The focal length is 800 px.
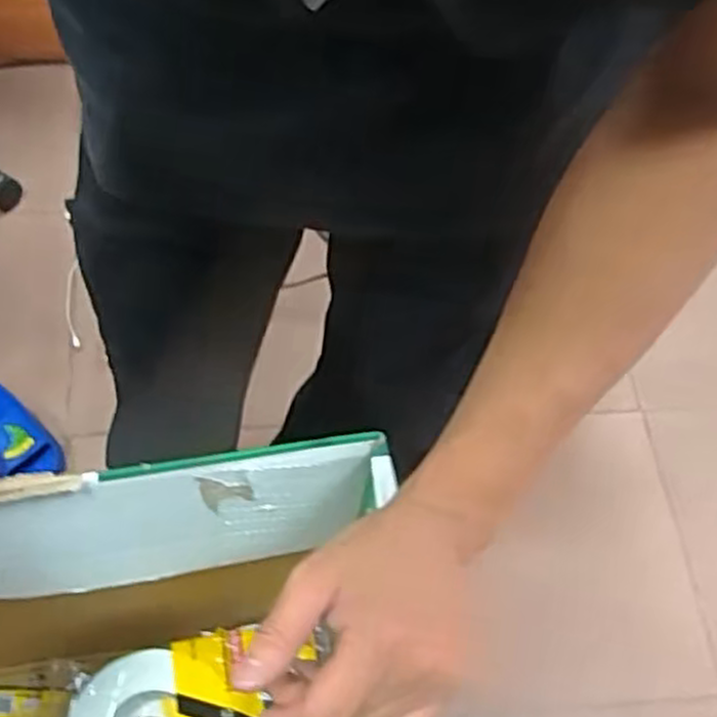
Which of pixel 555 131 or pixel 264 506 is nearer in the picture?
pixel 264 506

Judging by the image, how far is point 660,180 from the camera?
39.5cm

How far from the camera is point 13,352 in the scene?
151.0cm

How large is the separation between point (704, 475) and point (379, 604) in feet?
6.649

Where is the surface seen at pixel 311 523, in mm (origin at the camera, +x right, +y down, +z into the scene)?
(-32, 113, 523)

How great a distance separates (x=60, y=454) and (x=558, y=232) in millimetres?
1062

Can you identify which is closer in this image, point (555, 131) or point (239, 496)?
point (239, 496)

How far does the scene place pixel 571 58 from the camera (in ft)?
1.642

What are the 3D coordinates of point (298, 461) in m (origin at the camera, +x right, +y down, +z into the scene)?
(-0.036, 0.062, 0.459)

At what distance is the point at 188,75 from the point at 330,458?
10.19 inches

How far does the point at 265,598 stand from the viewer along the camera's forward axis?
73.0 cm

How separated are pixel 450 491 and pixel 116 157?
31.6cm

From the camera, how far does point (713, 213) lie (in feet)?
1.312

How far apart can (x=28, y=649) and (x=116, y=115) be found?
469 millimetres

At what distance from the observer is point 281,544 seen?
54.0 cm

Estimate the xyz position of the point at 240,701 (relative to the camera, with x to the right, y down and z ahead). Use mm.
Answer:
(-93, 268, 579)

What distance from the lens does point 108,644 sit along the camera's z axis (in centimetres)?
69.9

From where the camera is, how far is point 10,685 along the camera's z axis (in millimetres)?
650

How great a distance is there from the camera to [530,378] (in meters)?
0.400

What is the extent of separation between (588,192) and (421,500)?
0.539 ft
